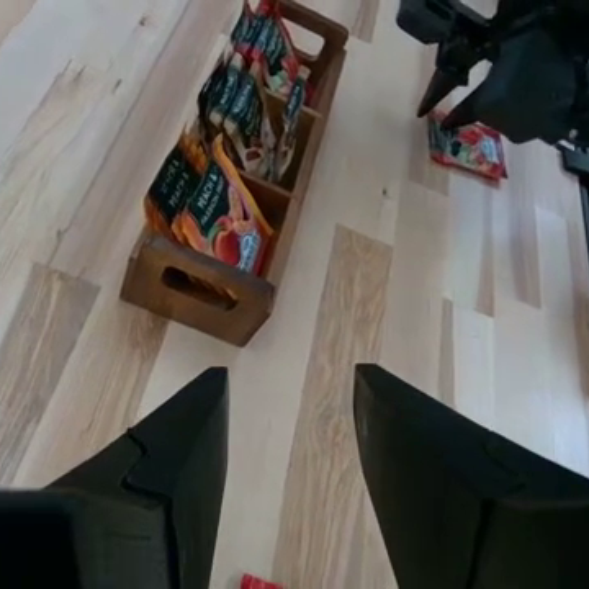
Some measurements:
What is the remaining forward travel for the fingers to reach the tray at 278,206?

About 22.0 cm

